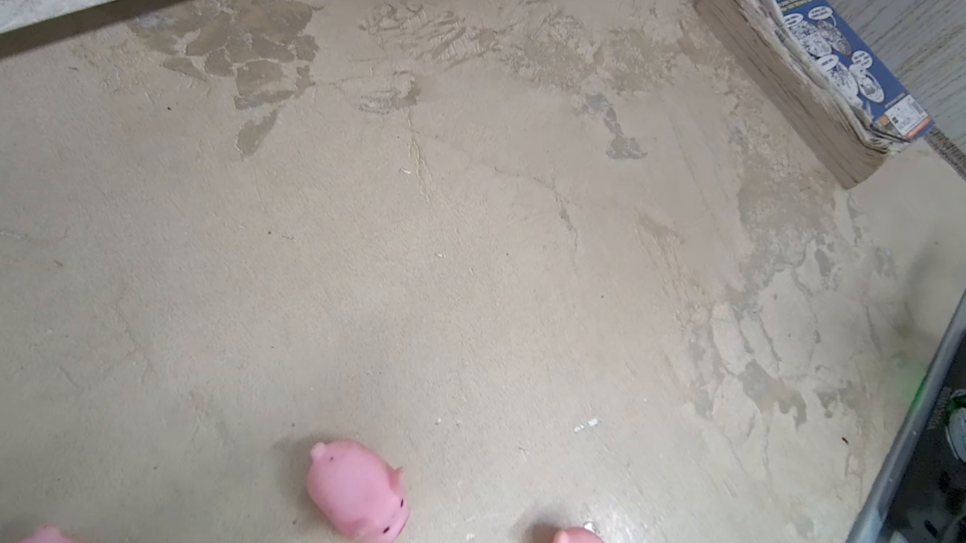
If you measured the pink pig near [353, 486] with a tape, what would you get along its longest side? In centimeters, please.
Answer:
4.5
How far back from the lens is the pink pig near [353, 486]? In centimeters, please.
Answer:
20.0
